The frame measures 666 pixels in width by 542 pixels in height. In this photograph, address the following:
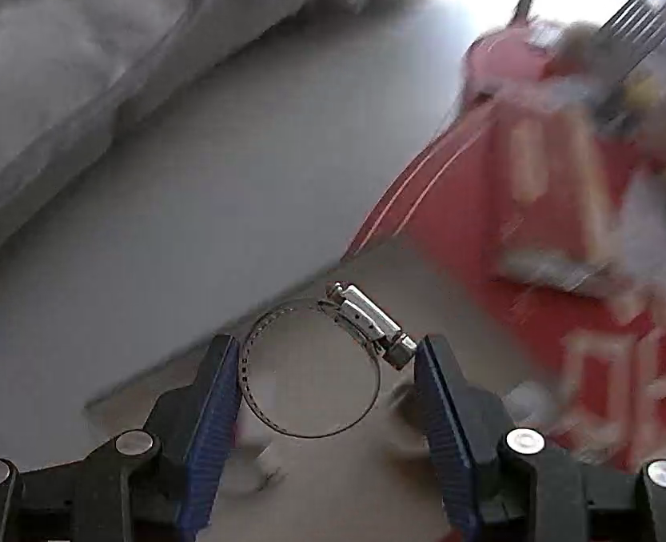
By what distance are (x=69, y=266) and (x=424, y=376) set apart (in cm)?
97.7

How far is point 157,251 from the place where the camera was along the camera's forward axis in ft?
3.144

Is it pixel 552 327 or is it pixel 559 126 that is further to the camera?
pixel 559 126

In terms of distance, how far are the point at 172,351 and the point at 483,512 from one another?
833 millimetres

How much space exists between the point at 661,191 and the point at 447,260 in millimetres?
319

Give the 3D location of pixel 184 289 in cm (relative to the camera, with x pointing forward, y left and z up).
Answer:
(91.4, 28.4, -3.8)

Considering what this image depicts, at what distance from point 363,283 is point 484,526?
34.2 centimetres

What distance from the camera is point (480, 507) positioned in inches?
2.76

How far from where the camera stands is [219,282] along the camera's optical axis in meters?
0.933

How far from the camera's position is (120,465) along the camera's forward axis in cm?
7.3

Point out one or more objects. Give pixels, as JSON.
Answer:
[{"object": "metal hose clamp", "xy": [316, 367]}]

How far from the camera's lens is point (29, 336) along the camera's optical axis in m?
0.807

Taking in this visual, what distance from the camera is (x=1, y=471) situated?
0.215 feet

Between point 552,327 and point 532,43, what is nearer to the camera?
point 552,327

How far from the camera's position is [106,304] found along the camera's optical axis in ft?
2.861

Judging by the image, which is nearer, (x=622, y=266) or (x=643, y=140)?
(x=622, y=266)

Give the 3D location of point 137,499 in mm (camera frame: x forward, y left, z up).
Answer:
(71, 32, -38)

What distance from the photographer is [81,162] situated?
843 millimetres
